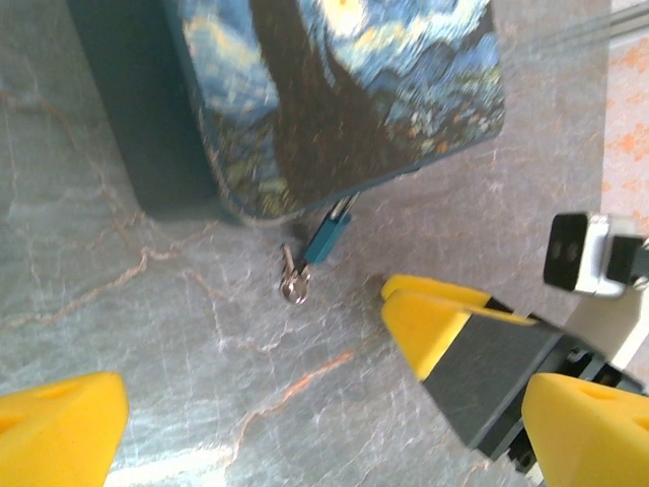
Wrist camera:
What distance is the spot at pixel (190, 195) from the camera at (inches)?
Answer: 6.8
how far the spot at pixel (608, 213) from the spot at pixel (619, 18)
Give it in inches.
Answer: 12.4
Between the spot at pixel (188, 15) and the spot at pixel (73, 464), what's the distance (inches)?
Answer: 4.0
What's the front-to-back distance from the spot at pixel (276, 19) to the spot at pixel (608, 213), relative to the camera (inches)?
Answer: 20.8
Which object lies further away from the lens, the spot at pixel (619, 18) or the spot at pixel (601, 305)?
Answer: spot at pixel (619, 18)
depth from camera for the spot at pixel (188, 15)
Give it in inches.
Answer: 3.8
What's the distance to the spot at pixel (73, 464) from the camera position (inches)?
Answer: 3.0
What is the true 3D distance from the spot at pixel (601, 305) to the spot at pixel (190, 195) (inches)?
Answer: 8.1
